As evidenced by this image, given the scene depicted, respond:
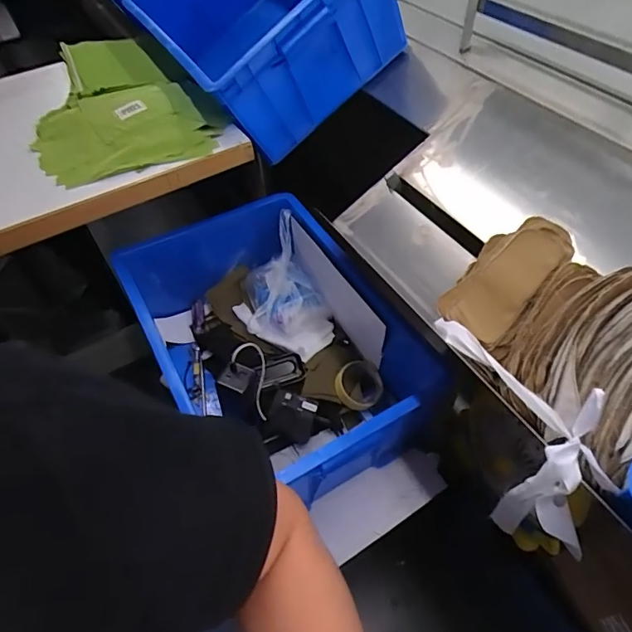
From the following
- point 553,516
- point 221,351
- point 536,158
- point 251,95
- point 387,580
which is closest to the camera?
point 553,516

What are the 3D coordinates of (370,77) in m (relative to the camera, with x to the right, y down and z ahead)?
(0.100, -0.437, 0.846)

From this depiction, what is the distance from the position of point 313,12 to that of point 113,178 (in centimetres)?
40.0

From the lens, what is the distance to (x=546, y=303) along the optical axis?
1.782 ft

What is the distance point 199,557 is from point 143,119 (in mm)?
684

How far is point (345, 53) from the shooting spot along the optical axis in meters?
0.798

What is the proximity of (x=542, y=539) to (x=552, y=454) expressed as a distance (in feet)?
1.403

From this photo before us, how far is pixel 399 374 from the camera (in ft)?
2.637

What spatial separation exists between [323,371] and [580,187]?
1.578 feet

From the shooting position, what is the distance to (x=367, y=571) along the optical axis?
3.332 feet

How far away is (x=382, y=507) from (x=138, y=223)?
0.753 metres

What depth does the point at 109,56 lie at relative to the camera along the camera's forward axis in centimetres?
95.9

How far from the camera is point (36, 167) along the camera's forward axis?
0.743 meters

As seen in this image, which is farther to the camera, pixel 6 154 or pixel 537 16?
pixel 6 154

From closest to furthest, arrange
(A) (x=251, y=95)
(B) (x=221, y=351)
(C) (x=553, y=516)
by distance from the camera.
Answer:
(C) (x=553, y=516) → (A) (x=251, y=95) → (B) (x=221, y=351)

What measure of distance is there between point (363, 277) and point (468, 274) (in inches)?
7.03

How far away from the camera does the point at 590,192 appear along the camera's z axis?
623 millimetres

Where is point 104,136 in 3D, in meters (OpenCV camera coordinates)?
(-0.350, -0.296, 0.762)

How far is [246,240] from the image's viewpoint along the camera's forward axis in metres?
0.926

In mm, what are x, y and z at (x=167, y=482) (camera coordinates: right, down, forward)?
(-217, 244, 676)

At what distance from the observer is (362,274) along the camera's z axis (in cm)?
74.1

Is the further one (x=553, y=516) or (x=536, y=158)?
(x=536, y=158)

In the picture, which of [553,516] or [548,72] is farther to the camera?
[548,72]
